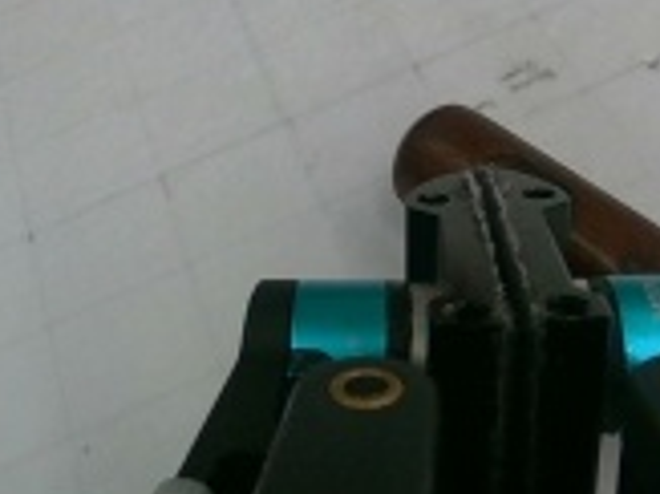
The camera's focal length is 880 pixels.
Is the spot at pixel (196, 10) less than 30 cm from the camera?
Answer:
yep
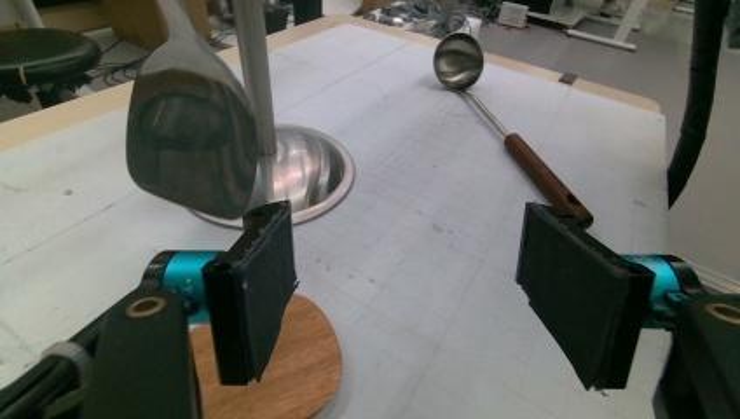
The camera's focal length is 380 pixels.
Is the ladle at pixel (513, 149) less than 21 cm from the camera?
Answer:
nope
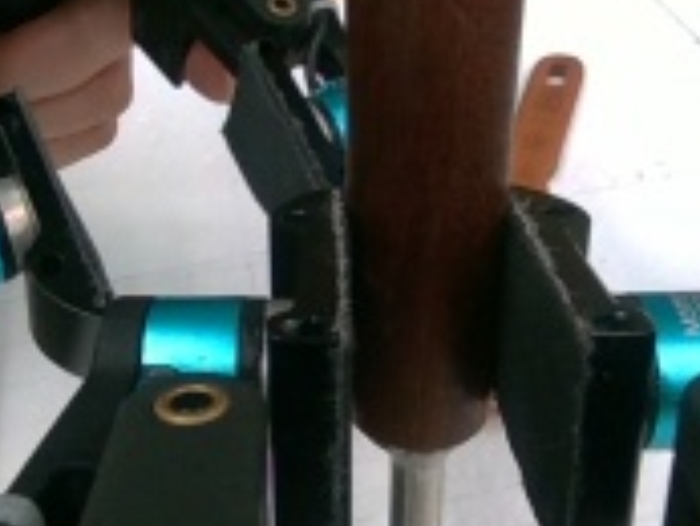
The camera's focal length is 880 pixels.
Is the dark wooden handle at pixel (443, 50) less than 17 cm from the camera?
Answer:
yep
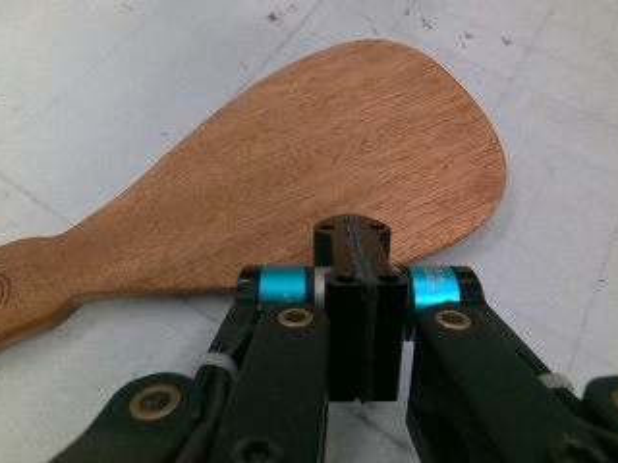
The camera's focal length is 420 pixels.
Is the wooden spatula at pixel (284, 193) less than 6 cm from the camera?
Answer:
nope
